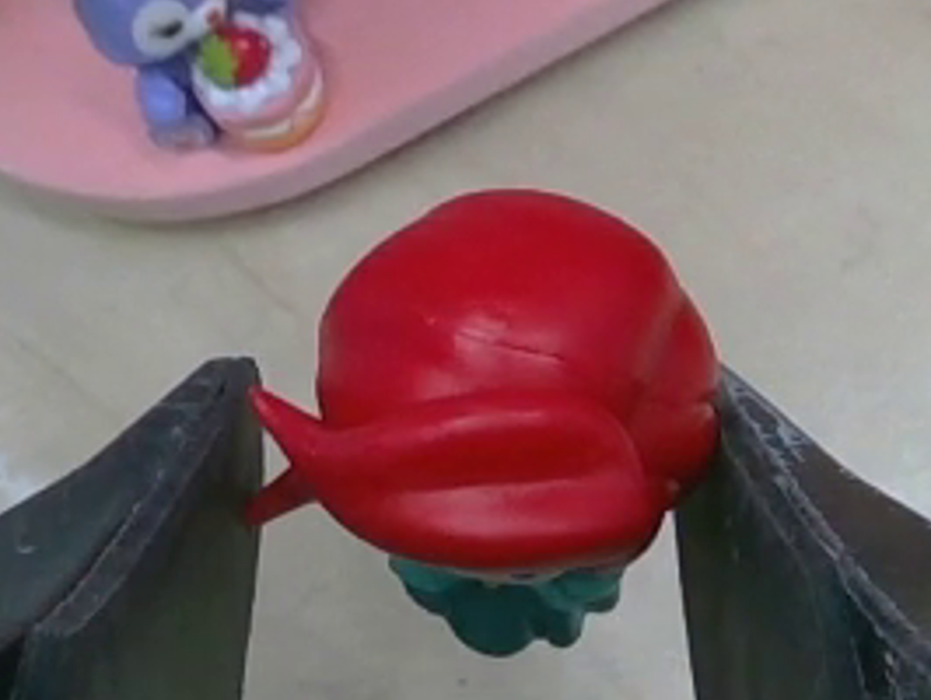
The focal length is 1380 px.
Viewing this image upside down (turned, not mirrored), which side of the purple rabbit toy at pixel (187, 8) is the red toy at pixel (519, 369) on, left or right? Answer: Left
After a left-right flip of the picture, where would the red toy at pixel (519, 369) sit relative to the purple rabbit toy at pixel (187, 8): right or left? Answer: Left
Were both items moved onto the same ray from the camera without changing their distances, which would be the occluded one, the red toy at pixel (519, 369) or the purple rabbit toy at pixel (187, 8)? Answer: The purple rabbit toy
If objects were handed over in order from the top of the image to the bottom, which of the purple rabbit toy at pixel (187, 8) or the red toy at pixel (519, 369) would be handed over last? Answer: The red toy
